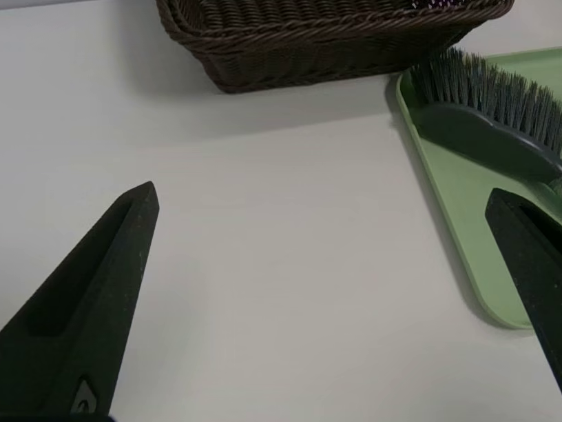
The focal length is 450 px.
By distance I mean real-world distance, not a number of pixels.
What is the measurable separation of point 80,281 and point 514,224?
0.102m

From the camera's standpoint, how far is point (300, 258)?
35.8cm

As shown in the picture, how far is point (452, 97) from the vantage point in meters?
0.380

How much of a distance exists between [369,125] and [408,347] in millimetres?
207

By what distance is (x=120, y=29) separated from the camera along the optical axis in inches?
18.58

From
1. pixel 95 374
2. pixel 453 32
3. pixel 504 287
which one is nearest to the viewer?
pixel 95 374

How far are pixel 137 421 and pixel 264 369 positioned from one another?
9.2 cm

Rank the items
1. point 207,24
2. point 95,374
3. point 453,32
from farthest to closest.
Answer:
point 207,24, point 453,32, point 95,374

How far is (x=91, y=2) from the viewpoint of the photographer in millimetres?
491

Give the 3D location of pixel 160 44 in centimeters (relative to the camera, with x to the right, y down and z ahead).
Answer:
(-12.5, -17.3, 46.4)

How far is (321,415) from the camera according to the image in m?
0.305

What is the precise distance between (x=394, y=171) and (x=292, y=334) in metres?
0.173

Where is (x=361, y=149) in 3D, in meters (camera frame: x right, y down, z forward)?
(0.075, -0.057, 0.409)

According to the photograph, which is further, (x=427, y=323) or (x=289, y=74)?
(x=289, y=74)

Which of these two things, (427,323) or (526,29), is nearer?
(427,323)

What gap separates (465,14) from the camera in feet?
1.158

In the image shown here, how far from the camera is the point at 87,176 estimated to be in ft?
1.273

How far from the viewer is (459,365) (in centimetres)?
32.3

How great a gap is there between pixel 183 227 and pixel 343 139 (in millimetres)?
166

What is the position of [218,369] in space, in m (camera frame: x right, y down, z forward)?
(-0.044, 0.114, 0.317)

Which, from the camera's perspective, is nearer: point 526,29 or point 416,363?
point 416,363

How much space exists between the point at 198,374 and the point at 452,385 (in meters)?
0.184

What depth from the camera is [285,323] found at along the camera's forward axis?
0.334 metres
